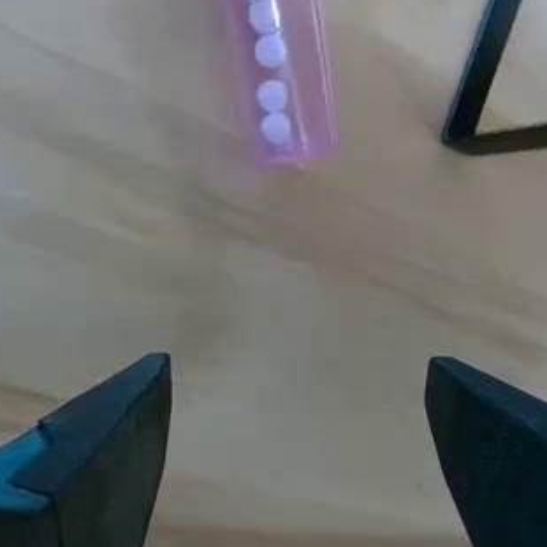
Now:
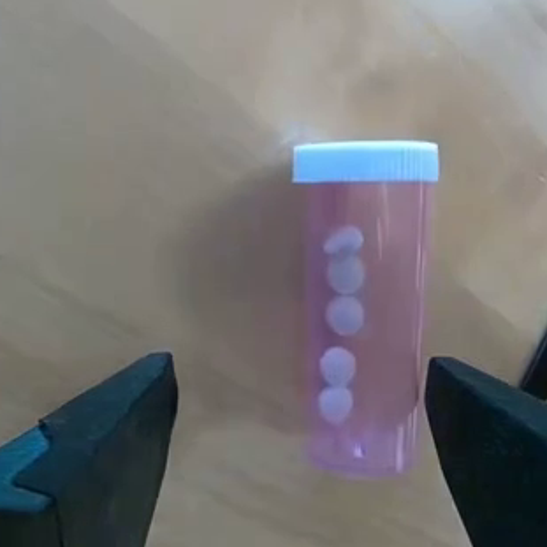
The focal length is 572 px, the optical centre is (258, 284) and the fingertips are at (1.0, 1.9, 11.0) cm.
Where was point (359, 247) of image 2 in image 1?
out of view
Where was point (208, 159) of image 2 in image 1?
out of view
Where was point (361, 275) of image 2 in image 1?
[277, 14]
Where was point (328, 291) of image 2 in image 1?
[252, 33]
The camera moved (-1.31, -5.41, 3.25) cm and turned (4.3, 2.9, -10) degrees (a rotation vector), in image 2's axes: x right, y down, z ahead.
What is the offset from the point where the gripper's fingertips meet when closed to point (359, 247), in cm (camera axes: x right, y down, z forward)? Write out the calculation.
Same point in image 1: out of view, so can't triangulate
Depth ≈ 10.8 cm
Right of the camera = (x − centre x) × depth ÷ focal length = (359 − 258) × 10.8 ÷ 572 = 1.9 cm
Down from the camera = (y − centre y) × depth ÷ focal length = (247 − 284) × 10.8 ÷ 572 = -0.7 cm
From the fingertips = (right, down, depth) − fingertips = (1.9, -0.7, 10.8) − (1.0, 1.9, 11.0) = (0.9, -2.6, -0.2) cm
Between the fingers? no
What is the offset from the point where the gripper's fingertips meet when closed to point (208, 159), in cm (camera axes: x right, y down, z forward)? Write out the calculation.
Same point in image 1: out of view, so can't triangulate
Depth ≈ 10.8 cm
Right of the camera = (x − centre x) × depth ÷ focal length = (208 − 258) × 10.8 ÷ 572 = -0.9 cm
Down from the camera = (y − centre y) × depth ÷ focal length = (159 − 284) × 10.8 ÷ 572 = -2.4 cm
From the fingertips = (right, down, depth) − fingertips = (-0.9, -2.4, 10.8) − (1.0, 1.9, 11.0) = (-1.9, -4.3, -0.2) cm
Between the fingers? no
